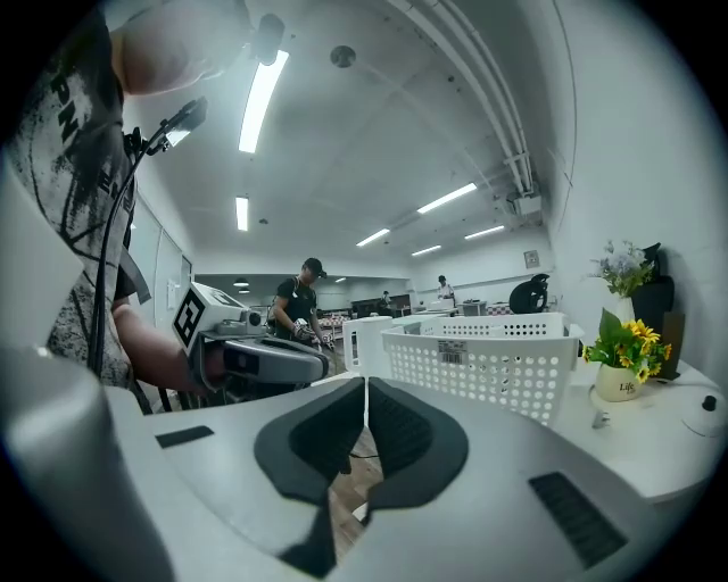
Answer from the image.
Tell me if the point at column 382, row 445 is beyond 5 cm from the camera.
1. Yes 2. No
1

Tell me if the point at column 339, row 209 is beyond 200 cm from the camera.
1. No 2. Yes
2

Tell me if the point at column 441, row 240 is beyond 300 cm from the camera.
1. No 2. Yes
2

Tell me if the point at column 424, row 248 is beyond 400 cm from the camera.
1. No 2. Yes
2

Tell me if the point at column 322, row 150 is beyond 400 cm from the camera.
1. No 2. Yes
1

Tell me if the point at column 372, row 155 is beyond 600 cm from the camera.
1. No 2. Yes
1

